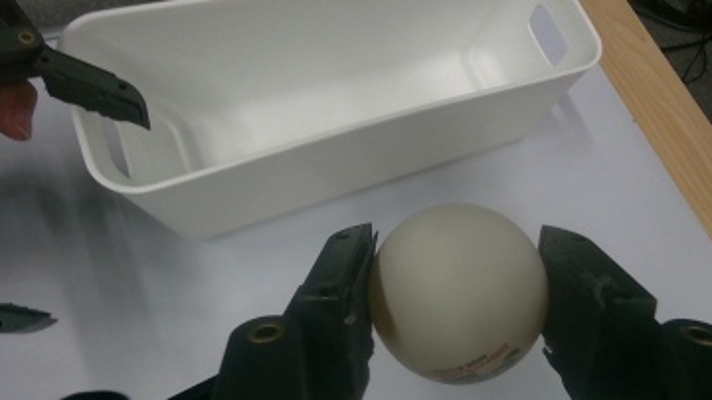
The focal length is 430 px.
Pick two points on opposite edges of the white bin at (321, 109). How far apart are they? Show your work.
True size ≈ 26.5 cm
Edge pixels: (78, 135), (597, 60)
Size in the image = √((597 - 78)² + (135 - 60)²) = 524 px
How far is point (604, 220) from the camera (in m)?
0.33
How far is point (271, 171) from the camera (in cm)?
21.4
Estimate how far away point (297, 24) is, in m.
0.26
